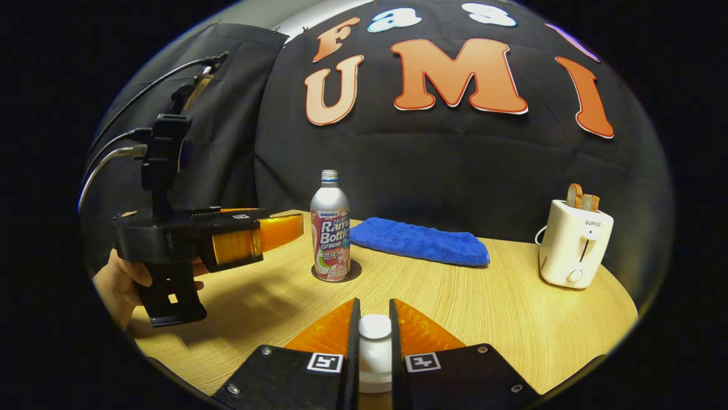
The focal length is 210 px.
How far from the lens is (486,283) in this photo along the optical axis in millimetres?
269

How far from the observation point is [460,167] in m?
0.44

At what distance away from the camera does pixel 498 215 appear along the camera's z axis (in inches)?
16.63

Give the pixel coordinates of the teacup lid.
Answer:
[375,350]

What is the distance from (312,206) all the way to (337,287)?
14.9cm

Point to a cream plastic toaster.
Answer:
[575, 242]

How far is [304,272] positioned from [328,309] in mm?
118

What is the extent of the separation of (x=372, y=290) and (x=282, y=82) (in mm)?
965

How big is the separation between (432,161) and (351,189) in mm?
269

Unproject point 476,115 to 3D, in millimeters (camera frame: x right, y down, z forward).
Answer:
(261, -246, 372)

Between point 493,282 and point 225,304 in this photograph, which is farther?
point 493,282

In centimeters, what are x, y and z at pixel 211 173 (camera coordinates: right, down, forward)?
(-64.6, -16.1, 65.2)

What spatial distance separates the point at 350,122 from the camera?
560mm

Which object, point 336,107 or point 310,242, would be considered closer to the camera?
point 310,242

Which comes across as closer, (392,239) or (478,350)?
(478,350)

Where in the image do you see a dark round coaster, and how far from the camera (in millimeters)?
[355, 271], 343 millimeters

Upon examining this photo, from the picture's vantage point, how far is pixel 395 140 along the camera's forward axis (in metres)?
0.51

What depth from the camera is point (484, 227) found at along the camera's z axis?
1.487 ft

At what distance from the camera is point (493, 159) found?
38.6 centimetres

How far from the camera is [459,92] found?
0.37 metres
